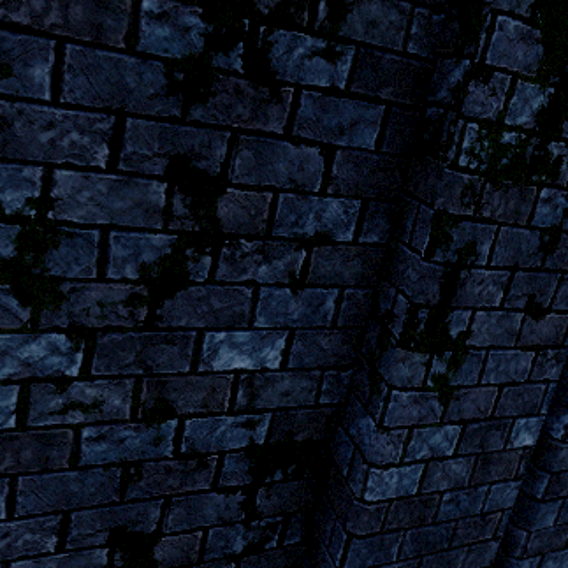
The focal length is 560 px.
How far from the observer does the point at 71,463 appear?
2.30 m

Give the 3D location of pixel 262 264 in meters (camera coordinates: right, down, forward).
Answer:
(-0.07, -0.09, 2.19)

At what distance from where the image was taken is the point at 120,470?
2.39 m

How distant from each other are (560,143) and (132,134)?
1587 mm

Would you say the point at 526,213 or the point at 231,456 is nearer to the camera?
the point at 526,213

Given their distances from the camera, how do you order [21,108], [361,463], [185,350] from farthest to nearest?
[361,463] → [185,350] → [21,108]

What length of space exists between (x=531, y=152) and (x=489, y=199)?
25 centimetres

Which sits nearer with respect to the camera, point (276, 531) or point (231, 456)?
point (231, 456)

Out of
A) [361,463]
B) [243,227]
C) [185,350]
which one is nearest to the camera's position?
[243,227]

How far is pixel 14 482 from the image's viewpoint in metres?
2.25

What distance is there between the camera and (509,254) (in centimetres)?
222

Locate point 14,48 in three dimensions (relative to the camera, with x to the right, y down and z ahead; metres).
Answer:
(-0.77, -0.69, 1.60)

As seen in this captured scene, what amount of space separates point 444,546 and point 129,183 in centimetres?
226

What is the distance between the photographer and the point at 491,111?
6.21ft

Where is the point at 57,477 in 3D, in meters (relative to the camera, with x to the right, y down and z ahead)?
(-0.83, 0.69, 2.31)

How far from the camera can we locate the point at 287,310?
7.63 feet

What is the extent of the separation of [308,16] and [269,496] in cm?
208

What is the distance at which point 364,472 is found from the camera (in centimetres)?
251

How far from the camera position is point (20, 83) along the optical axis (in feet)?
5.41

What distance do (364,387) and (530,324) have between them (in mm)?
772

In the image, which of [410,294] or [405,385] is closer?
[410,294]

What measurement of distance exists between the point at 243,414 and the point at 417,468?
799mm

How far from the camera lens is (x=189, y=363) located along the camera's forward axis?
2279 millimetres
